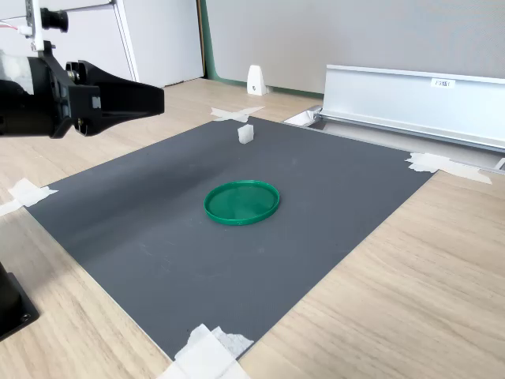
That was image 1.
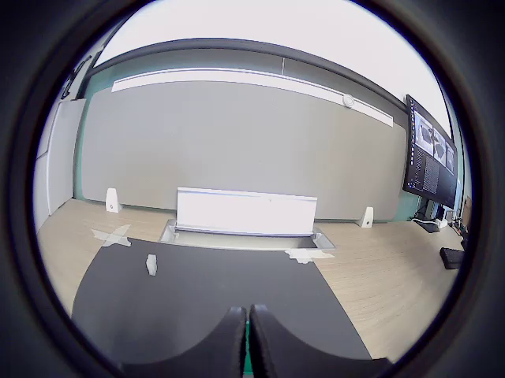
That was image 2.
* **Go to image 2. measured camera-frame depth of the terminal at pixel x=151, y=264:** 27.1 cm
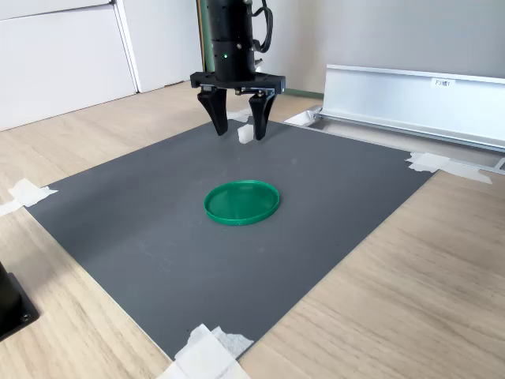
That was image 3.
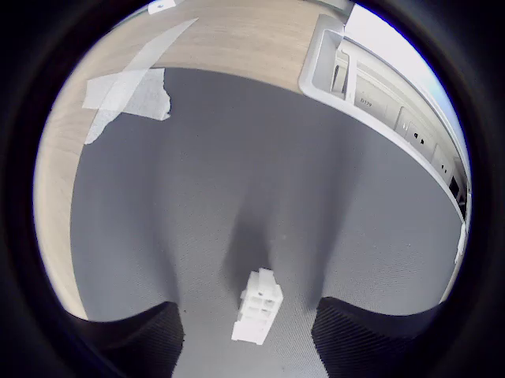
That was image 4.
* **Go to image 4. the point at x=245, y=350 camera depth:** 8.5 cm
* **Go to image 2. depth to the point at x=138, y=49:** 33.9 cm
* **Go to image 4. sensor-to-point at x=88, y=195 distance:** 8.7 cm
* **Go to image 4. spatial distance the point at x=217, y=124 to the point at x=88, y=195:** 8.6 cm
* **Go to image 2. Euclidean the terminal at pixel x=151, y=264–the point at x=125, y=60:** 54.5 cm
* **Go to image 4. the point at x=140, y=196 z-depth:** 8.8 cm
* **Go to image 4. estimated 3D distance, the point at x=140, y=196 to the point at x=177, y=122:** 3.7 cm
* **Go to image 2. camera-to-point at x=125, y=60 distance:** 35.8 cm
